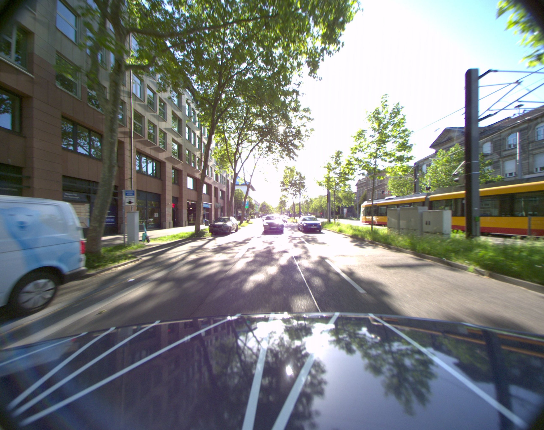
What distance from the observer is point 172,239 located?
1269 centimetres

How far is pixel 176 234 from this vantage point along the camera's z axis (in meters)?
14.5

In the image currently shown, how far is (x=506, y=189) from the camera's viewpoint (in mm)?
10751

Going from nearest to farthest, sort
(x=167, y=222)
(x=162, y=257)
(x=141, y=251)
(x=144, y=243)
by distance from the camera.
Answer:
(x=162, y=257) < (x=141, y=251) < (x=144, y=243) < (x=167, y=222)

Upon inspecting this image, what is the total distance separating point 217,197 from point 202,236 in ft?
89.6

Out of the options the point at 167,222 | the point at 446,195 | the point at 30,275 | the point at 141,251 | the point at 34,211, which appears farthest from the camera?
the point at 167,222

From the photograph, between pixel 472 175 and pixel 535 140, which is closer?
pixel 472 175

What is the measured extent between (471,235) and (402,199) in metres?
12.5

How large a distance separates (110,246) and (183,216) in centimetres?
1510

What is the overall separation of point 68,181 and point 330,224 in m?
19.6

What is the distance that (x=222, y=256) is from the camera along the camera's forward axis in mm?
8160

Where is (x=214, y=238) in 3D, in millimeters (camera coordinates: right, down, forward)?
(-4308, 1585, 14112)

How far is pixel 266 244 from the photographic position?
36.8 ft

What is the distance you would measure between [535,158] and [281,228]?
38.8 metres

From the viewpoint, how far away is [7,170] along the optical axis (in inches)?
355

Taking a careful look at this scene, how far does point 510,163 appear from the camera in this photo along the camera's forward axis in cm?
3018

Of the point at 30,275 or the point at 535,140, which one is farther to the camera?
the point at 535,140

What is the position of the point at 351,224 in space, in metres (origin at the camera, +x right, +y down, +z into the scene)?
(6.89, 0.66, 16.77)

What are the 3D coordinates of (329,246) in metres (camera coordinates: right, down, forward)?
(2.55, 1.32, 8.68)

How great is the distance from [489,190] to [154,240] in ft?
68.4

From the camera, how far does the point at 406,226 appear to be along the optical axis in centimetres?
1081

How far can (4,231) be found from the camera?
2878 millimetres

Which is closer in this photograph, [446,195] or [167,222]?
[446,195]
